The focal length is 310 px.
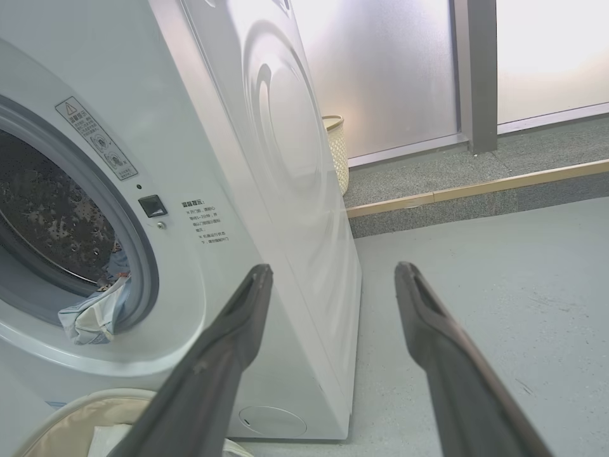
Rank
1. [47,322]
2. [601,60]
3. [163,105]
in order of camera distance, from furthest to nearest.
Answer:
[601,60] → [47,322] → [163,105]

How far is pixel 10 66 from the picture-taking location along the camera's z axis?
29.5 cm

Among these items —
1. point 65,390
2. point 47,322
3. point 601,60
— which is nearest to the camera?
point 47,322

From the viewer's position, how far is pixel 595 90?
976 mm

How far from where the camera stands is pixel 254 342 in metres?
0.094

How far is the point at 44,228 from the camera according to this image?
54.7 centimetres

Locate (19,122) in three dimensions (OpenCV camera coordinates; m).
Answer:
(-0.291, -0.108, 0.329)

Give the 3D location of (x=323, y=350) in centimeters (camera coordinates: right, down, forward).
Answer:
(2.9, 18.9, 48.1)

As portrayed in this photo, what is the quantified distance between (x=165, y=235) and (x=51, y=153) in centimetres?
13.7

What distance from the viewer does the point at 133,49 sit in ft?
0.837

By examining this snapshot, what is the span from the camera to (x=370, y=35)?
1.044 metres

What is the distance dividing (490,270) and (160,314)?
766 mm

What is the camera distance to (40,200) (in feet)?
1.707

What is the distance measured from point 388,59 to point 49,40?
3.464 feet

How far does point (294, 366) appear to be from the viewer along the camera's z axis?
1.416ft

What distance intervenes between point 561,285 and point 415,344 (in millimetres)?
820

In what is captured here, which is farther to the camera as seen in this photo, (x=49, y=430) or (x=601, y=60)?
(x=601, y=60)

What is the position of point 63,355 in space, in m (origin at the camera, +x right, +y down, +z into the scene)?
(-0.407, 0.214, 0.548)

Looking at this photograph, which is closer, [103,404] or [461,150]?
[103,404]

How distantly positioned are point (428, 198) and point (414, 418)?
25.70 inches

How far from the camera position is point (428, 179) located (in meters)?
1.044

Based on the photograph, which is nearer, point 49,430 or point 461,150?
point 49,430

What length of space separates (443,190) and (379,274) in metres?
0.344
